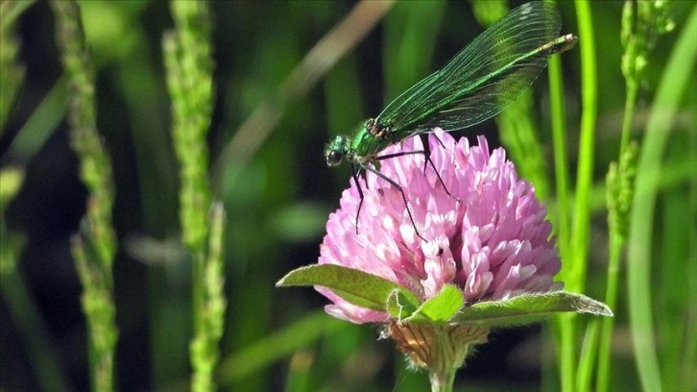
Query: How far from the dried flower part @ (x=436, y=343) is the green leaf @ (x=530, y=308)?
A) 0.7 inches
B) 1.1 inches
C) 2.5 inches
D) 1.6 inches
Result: A)
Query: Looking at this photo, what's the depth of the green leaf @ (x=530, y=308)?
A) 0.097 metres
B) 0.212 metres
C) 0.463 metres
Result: B)
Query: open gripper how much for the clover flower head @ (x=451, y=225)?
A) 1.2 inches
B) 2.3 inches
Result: A)
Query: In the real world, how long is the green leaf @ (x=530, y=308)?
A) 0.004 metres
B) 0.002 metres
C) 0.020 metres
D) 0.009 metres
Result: C)
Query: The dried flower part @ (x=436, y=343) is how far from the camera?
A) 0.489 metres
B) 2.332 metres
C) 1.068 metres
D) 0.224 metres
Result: D)
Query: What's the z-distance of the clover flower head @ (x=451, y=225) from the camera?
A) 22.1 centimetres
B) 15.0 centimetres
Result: A)
